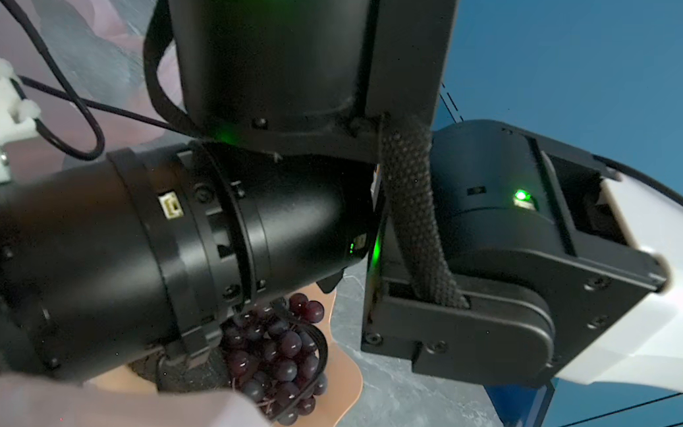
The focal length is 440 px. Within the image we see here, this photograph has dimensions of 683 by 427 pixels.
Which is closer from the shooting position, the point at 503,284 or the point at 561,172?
the point at 503,284

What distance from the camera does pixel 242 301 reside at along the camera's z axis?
13.1 cm

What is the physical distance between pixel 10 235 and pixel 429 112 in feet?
0.335

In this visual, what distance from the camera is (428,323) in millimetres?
118

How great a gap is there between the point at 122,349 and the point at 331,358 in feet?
0.964

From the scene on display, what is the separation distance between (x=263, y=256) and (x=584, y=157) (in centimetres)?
11.3

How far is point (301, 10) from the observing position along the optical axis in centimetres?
9.0

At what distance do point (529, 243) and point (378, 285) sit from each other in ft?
0.137

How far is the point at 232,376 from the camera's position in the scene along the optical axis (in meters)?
0.322

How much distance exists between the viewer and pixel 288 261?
0.433ft

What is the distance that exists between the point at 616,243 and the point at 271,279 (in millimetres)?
100

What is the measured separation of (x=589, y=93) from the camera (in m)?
0.667

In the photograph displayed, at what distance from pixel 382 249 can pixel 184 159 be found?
61 mm

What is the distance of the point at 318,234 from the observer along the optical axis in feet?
0.445

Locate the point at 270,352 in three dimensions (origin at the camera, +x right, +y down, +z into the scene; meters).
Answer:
(-0.056, 0.103, 0.336)

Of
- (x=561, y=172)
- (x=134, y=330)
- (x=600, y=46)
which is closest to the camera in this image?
(x=134, y=330)

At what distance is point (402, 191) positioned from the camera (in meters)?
0.111

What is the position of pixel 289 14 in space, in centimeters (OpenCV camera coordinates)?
(-1.0, -3.6, 9.1)

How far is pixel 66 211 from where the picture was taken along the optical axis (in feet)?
0.357

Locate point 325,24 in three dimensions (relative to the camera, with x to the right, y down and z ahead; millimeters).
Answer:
(-3, -35, 93)

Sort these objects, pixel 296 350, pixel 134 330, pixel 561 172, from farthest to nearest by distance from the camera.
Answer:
pixel 296 350
pixel 561 172
pixel 134 330

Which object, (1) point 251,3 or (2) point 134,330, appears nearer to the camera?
(1) point 251,3
